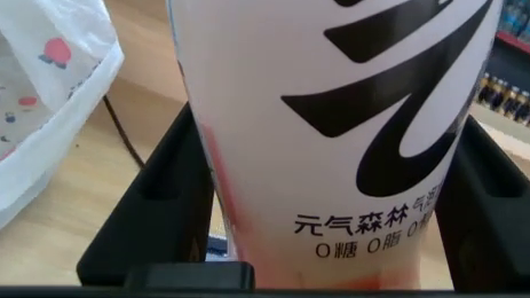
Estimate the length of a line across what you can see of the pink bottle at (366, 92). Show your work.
True span ≈ 5.6 cm
Endpoints: (187, 92), (475, 92)
Span in the image = 475 − 187 = 288 px
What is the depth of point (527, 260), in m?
0.07
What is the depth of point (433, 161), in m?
0.07
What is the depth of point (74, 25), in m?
0.29
